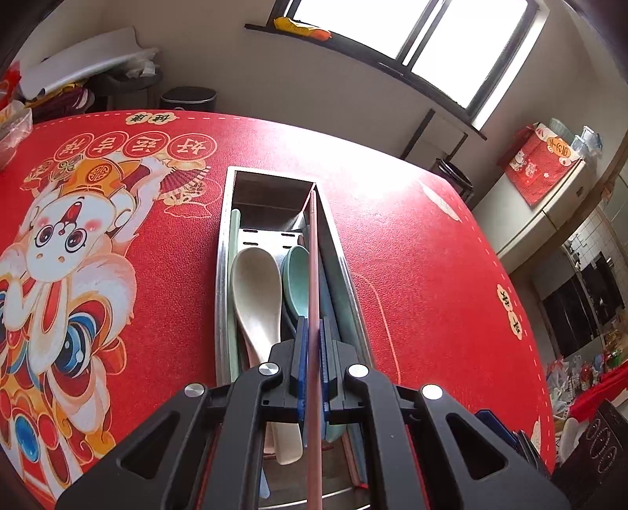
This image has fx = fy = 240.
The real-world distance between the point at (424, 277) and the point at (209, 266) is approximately 242 millimeters.
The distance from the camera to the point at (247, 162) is 290 millimeters.
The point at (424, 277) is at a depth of 277 millimeters.
